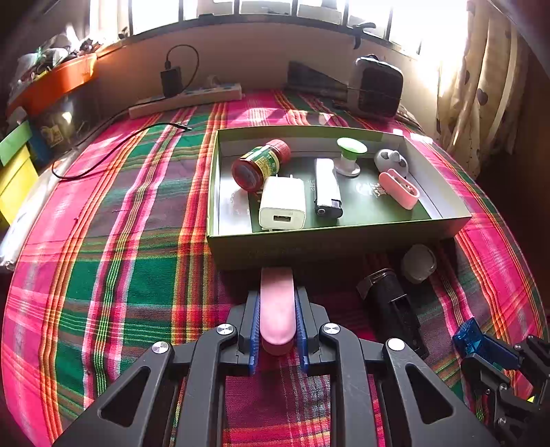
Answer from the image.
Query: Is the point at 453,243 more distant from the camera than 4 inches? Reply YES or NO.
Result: YES
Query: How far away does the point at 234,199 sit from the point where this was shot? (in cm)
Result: It's roughly 18 centimeters from the lens.
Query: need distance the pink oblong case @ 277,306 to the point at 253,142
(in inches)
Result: Straight line: 7 inches.
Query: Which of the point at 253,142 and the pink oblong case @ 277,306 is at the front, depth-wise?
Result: The pink oblong case @ 277,306 is the nearer one.
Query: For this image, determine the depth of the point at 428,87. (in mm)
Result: Looks like 436 millimeters.
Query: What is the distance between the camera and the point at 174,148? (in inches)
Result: It's about 9 inches away.
